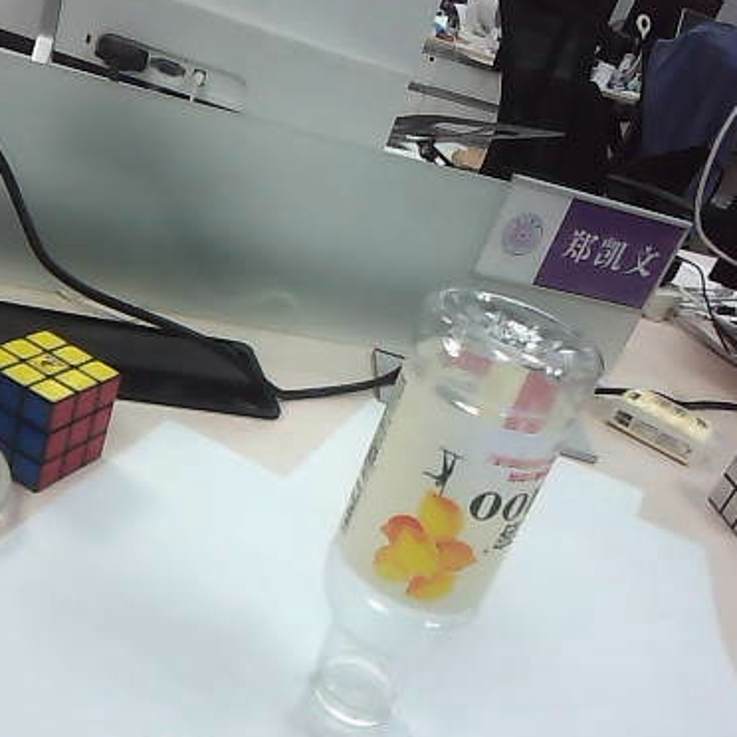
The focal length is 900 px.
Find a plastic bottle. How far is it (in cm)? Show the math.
Location: (498, 377)
Edges: (354, 488), (500, 561)
Size in pixels = sqrt((500 - 354)^2 + (561 - 488)^2) = 163 px
Actual size: about 5.9 cm
Distance from the camera = focal length * actual size / size in pixels = 900 * 5.9 / 163 = 32.6 cm
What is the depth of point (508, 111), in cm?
207.7
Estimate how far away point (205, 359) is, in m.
0.656
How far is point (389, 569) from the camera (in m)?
0.333
